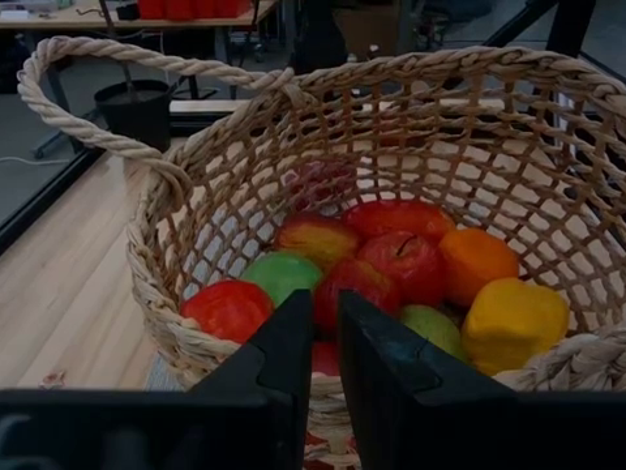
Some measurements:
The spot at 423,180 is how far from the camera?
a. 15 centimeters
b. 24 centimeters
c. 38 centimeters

c. 38 centimeters

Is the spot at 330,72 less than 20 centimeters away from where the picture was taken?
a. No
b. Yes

a. No

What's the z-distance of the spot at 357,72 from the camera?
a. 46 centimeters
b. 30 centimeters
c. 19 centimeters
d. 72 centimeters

b. 30 centimeters

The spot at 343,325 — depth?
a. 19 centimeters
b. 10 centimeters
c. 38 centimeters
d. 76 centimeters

b. 10 centimeters

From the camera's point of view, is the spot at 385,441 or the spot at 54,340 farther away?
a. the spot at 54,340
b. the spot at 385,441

a. the spot at 54,340

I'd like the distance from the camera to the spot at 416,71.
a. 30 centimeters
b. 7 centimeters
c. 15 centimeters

a. 30 centimeters

